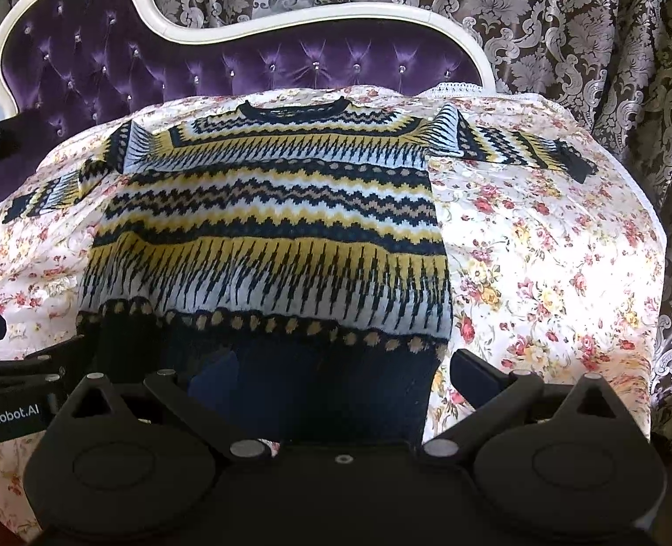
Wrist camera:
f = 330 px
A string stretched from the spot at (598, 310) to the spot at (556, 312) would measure 6 centimetres.
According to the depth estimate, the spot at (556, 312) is 27 centimetres from the camera.
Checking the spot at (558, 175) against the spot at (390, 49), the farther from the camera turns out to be the spot at (390, 49).
